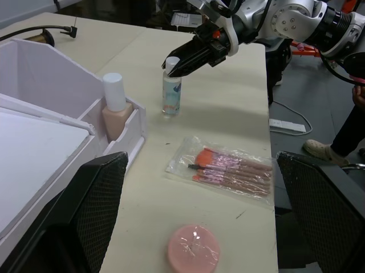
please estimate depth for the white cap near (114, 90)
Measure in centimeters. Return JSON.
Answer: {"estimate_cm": 28.5}
